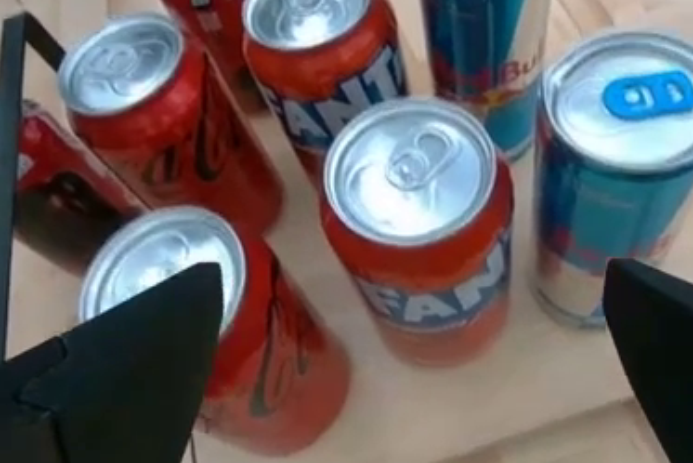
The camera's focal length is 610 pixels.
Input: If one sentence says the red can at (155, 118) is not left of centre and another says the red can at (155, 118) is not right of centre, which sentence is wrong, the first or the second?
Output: the first
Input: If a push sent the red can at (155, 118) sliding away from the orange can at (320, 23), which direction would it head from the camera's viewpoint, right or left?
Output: left
